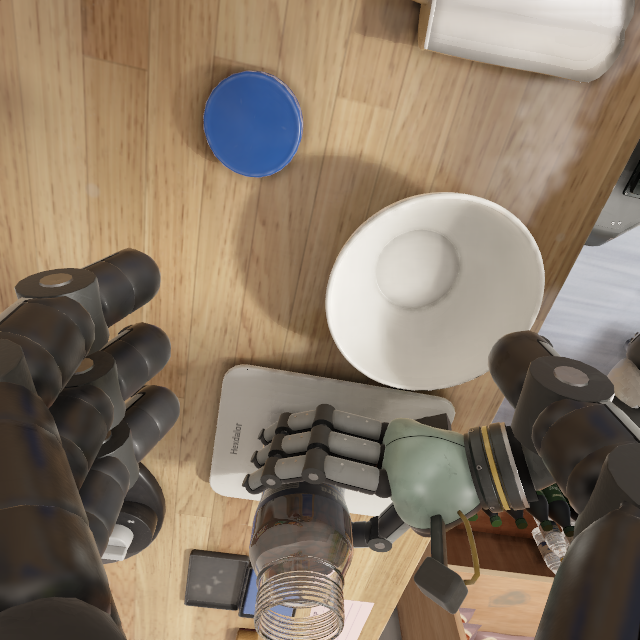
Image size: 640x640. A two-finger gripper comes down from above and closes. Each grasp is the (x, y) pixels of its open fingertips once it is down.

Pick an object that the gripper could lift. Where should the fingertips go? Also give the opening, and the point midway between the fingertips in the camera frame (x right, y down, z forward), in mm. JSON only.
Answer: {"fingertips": [[213, 66], [294, 176]], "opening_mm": 86, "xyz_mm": [-44, -135, 307]}

